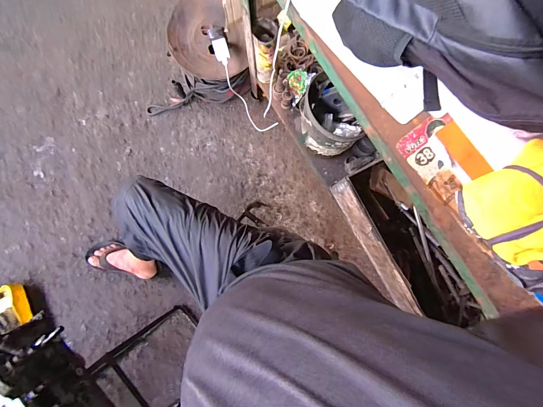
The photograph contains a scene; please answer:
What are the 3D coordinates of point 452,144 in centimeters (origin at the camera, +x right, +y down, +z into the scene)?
(27.2, -8.9, 42.7)

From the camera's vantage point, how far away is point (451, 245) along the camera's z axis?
16.60 inches

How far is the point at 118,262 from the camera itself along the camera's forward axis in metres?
0.885

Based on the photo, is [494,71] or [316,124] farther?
[316,124]

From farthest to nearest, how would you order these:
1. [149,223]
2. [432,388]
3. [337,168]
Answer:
[337,168]
[149,223]
[432,388]

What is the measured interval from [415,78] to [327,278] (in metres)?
0.331

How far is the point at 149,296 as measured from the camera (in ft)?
3.188

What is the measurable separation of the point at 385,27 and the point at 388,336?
35.0 centimetres

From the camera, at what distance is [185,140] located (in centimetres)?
103.7

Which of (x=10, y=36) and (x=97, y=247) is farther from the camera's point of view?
(x=10, y=36)

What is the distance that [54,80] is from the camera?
41.68 inches

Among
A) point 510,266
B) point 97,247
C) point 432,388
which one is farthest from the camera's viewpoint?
point 97,247

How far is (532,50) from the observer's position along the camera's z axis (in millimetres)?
272

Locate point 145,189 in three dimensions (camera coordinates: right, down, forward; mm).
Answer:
(-251, -27, 568)

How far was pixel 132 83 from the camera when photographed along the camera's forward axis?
1.054m

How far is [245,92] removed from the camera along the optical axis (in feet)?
3.381

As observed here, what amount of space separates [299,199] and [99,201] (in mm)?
710

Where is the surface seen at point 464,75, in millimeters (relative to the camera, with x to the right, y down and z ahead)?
(223, -148, 329)

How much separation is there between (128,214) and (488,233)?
609 millimetres

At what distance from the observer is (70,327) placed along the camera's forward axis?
97.5 cm

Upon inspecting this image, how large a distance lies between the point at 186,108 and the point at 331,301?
950 millimetres

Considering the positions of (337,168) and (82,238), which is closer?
(337,168)

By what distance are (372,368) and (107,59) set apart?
1285 mm
